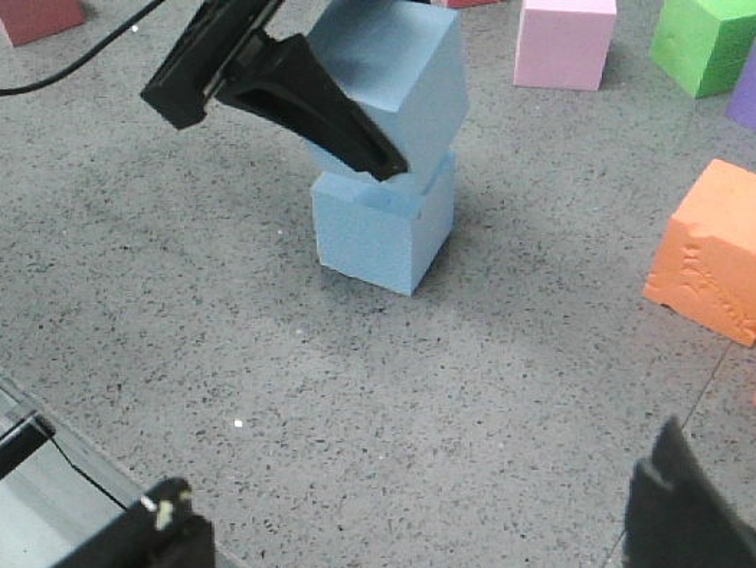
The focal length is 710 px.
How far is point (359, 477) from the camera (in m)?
0.33
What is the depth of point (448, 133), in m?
0.35
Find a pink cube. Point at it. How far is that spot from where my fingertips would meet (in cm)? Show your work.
Where the fingertips would meet: at (416, 524), depth ≈ 11.7 cm
Pink cube: at (565, 35), depth ≈ 49.9 cm
Ahead = object depth - fingertip depth = 49.9 - 11.7 = 38.2 cm
Right of the fingertips ≈ 11.3 cm
Down from the fingertips ≈ -23.7 cm
Straight-line distance = √(ahead² + right² + down²) = √(38.2² + 11.3² + (-23.7)²) = 46.4 cm
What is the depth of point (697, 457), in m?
0.34
